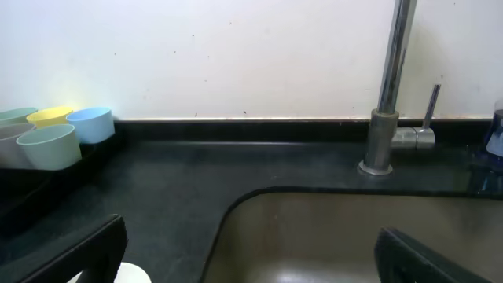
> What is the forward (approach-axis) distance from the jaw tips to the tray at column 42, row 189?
approx. 0.198 meters
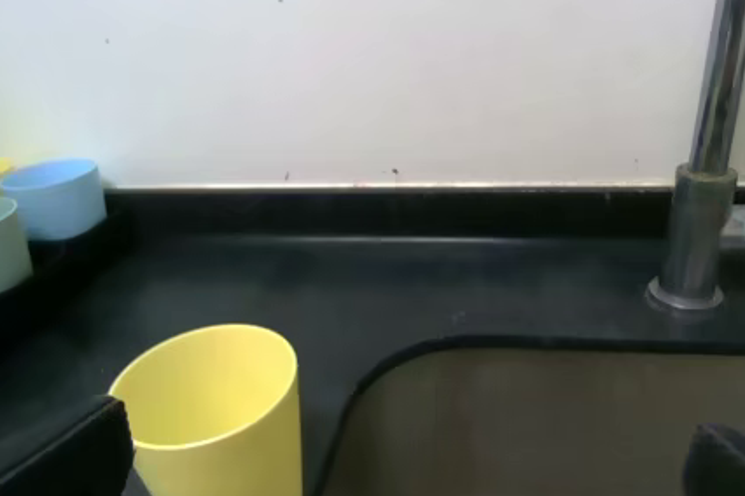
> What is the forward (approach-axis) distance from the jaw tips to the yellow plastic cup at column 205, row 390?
approx. 0.128 meters
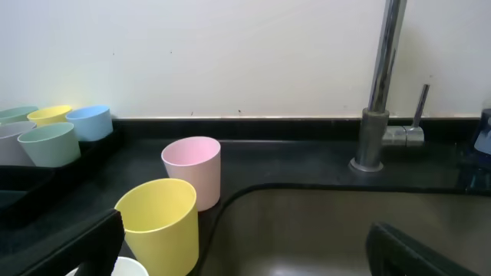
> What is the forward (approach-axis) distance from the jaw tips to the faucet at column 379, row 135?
approx. 0.249 meters
